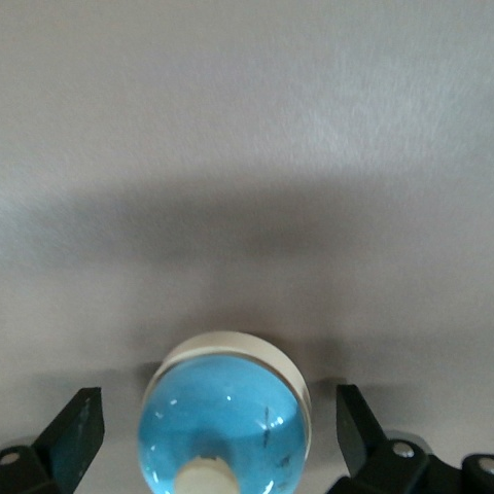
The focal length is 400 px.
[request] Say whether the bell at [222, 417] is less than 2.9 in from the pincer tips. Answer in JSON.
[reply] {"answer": true}
